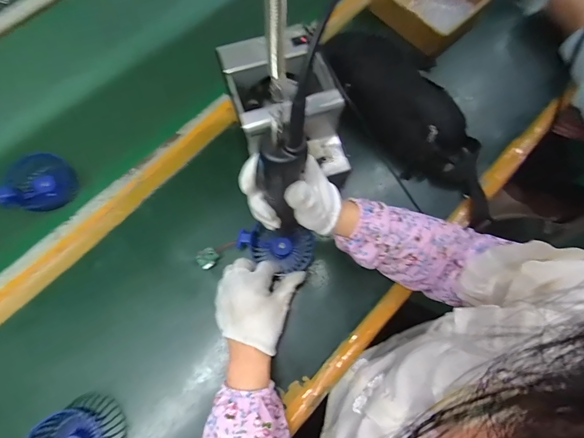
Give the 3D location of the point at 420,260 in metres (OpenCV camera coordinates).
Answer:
(0.154, 0.049, 0.382)

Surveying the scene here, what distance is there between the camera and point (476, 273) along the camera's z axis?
31.7 cm

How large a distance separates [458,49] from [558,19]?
22.8cm

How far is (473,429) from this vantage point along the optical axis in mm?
240

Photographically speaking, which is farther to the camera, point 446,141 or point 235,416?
point 446,141

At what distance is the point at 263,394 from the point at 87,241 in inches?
13.12

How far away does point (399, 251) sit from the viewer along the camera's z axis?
38.2cm

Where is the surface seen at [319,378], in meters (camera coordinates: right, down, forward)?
(0.036, 0.208, 0.417)

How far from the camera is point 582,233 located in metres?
0.95

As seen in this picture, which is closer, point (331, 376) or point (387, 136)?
point (331, 376)

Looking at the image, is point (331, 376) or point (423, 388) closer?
point (423, 388)

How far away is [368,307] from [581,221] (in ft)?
2.67

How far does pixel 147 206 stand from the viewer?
1.547 feet

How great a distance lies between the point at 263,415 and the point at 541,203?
809 millimetres

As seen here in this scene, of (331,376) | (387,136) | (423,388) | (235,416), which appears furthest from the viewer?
(387,136)

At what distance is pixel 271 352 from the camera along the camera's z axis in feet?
1.26

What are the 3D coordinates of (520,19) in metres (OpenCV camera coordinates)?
(0.364, -0.318, 0.509)

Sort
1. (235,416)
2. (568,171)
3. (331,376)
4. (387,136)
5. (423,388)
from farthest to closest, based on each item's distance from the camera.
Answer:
(568,171) → (387,136) → (331,376) → (235,416) → (423,388)

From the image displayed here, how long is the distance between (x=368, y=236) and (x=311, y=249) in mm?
115

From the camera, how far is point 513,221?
97.0 cm

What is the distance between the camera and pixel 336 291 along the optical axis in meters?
0.45

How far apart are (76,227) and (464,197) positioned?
1.926 feet

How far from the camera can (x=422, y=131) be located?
44.2 centimetres
